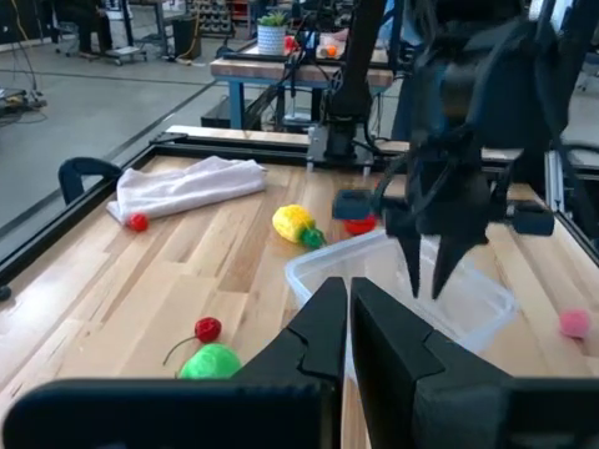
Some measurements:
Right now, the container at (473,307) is 330 millimetres from the gripper tips.
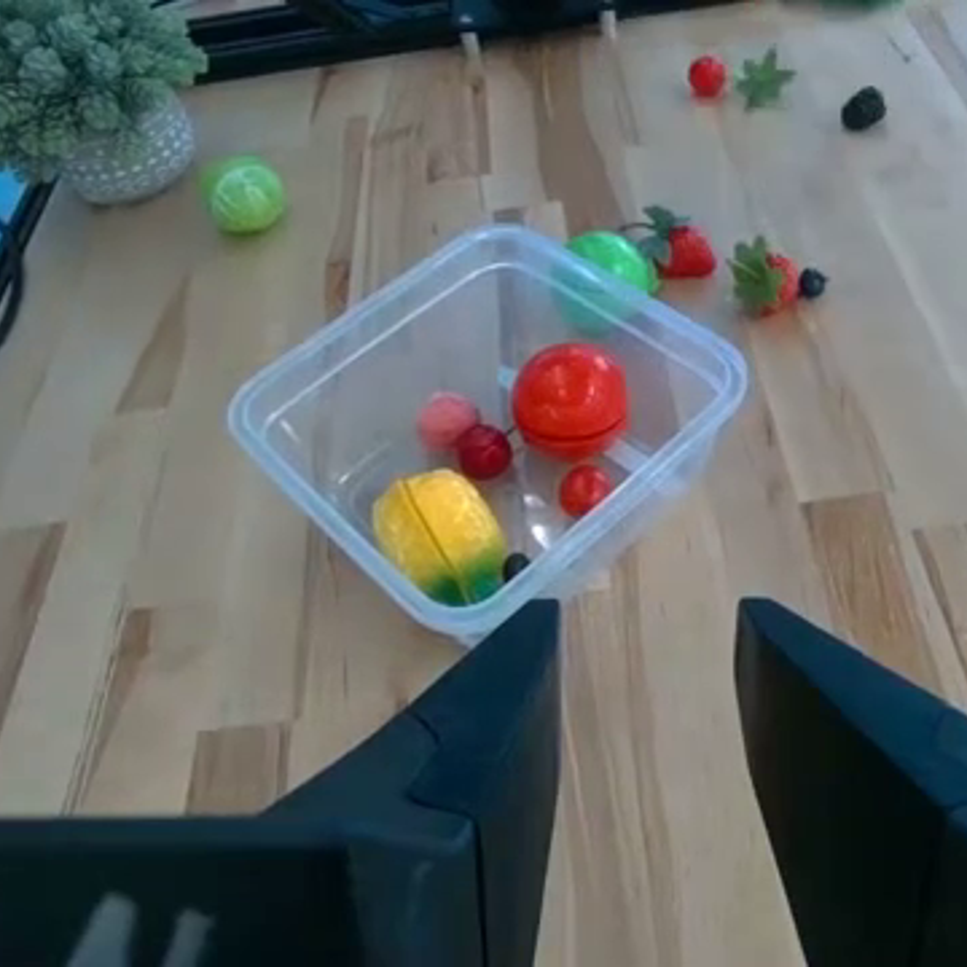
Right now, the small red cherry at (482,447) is 299 millimetres from the gripper tips.
